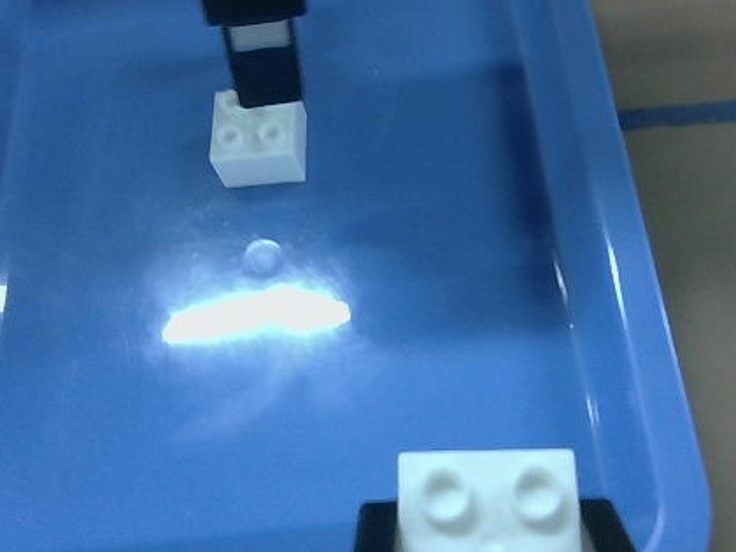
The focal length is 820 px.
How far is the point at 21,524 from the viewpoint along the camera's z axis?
0.279 meters

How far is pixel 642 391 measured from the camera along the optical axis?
0.232 meters

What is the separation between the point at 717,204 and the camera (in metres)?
0.289

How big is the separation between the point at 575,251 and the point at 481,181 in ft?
0.168

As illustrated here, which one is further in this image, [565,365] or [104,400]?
[104,400]

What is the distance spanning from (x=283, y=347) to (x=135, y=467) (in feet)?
0.204

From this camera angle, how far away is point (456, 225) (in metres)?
0.301

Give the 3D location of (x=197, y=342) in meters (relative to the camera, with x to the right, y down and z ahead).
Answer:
(-0.061, 0.024, 0.297)

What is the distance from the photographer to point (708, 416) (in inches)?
10.12

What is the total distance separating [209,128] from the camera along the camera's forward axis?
1.109 ft

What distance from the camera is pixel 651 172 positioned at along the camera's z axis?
299mm

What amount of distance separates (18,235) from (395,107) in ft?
0.514

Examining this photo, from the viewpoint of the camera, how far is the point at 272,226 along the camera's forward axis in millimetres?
313

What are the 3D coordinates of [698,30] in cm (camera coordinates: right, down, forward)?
(13.5, -10.0, 32.3)

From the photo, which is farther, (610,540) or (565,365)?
(565,365)

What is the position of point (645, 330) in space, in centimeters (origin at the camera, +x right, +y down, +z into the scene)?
(8.3, 1.6, 23.9)

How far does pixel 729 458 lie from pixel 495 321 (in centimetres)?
8.7

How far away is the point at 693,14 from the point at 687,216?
0.096 m

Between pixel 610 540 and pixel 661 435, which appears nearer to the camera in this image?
pixel 610 540

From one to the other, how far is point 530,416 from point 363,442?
0.182 ft

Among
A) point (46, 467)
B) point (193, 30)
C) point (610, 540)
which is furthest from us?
point (193, 30)

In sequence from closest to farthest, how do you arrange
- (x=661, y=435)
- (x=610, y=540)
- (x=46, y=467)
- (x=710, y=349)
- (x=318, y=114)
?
(x=610, y=540), (x=661, y=435), (x=710, y=349), (x=46, y=467), (x=318, y=114)

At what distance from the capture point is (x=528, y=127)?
12.36 inches
